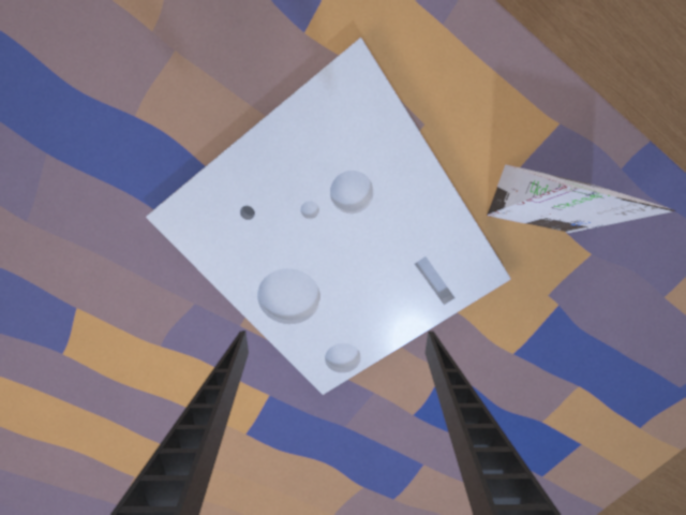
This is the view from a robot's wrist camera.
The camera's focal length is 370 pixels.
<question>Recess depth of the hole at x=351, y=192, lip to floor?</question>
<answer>Around 0.7 centimeters</answer>
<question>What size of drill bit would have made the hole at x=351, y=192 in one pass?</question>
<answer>Around 3.2 centimeters</answer>
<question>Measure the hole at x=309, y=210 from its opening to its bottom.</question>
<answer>Around 0.4 centimeters</answer>
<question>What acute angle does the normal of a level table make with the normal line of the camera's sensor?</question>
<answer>Around 23 degrees</answer>
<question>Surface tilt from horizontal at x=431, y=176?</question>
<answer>Around 0 degrees</answer>
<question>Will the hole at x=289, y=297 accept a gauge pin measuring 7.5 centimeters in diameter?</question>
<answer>Nope</answer>
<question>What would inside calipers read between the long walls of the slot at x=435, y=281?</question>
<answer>Around 1.1 centimeters</answer>
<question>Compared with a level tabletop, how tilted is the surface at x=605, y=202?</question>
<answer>Around 62 degrees</answer>
